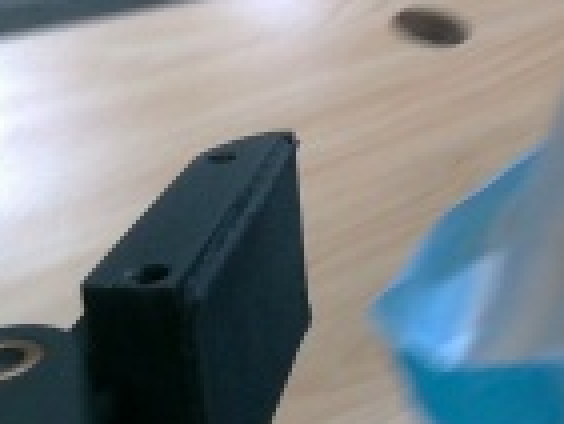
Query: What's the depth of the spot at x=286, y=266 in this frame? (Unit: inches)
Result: It's about 4.2 inches away.
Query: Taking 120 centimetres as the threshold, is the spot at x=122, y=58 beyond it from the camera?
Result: No.
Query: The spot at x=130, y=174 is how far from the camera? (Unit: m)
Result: Roughly 0.410 metres from the viewpoint.
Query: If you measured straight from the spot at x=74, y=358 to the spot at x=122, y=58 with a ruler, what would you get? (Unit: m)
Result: Estimated: 0.420 metres.
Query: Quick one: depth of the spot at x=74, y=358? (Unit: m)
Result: I'd say 0.079 metres.
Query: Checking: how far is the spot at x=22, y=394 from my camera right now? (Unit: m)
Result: It's roughly 0.075 metres from the lens.
